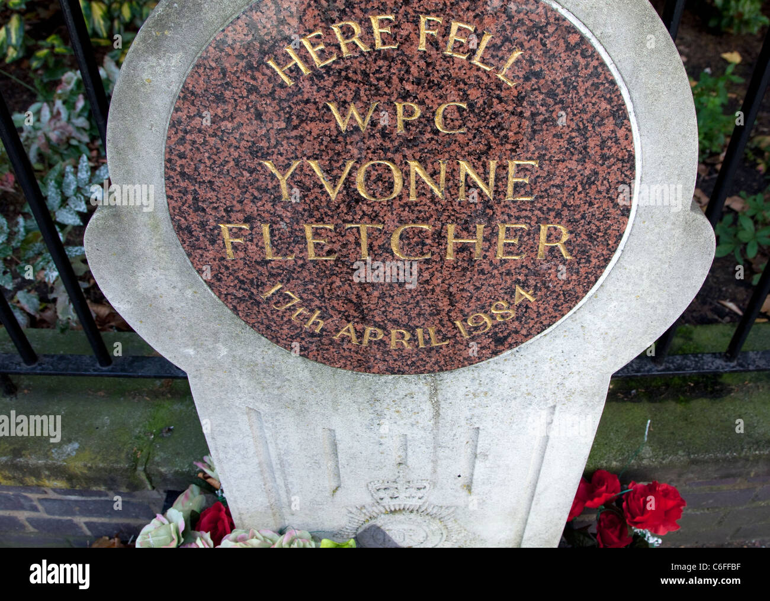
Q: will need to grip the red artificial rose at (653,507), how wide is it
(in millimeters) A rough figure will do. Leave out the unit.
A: 73
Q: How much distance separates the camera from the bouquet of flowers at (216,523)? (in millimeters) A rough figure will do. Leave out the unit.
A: 1087
